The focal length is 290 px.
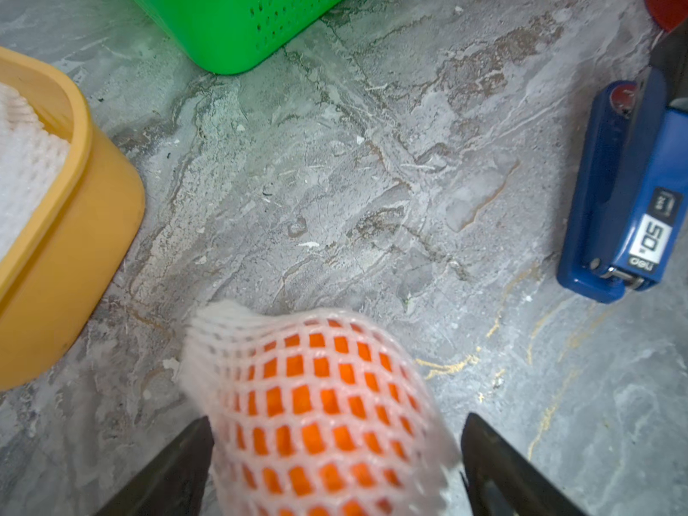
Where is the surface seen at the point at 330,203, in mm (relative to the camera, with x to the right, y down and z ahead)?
(-9, -33, 187)

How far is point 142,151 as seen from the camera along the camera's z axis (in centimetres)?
19.8

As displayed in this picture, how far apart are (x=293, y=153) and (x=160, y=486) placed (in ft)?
0.579

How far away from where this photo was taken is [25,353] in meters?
0.132

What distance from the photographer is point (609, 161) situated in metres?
0.184

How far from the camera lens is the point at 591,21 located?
23.2cm

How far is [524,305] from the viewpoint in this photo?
0.169 metres

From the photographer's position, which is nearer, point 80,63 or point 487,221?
point 487,221

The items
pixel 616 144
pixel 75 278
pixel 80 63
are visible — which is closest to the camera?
pixel 75 278

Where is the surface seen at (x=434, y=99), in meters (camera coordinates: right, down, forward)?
(0.064, -0.106, 0.211)

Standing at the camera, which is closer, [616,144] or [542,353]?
[542,353]

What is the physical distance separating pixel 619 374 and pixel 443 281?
0.333 feet

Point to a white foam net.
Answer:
(314, 410)

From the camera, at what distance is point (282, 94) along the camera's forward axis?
8.34 inches

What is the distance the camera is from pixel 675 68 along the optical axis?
156 millimetres

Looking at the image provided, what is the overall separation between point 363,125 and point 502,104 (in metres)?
0.100

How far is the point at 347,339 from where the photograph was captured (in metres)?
0.114

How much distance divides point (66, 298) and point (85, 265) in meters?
0.017
